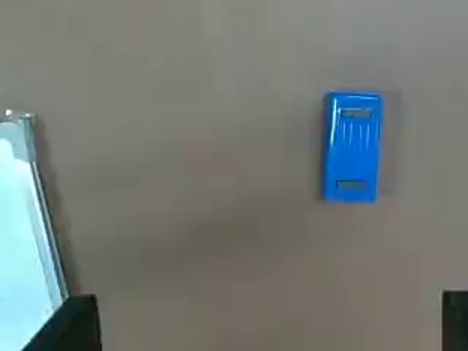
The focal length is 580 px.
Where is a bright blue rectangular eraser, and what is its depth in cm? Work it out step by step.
Location: (354, 113)
Endpoints: (350, 202), (354, 94)
Size in the image = sqrt((354 - 350)^2 + (202 - 94)^2) = 108 px
Physical size ≈ 10.7 cm
Depth = focal length * physical size / size in the image = 580 * 10.7 / 108 = 57.5 cm
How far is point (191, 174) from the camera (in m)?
0.610
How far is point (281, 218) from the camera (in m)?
0.612
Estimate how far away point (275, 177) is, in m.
0.609
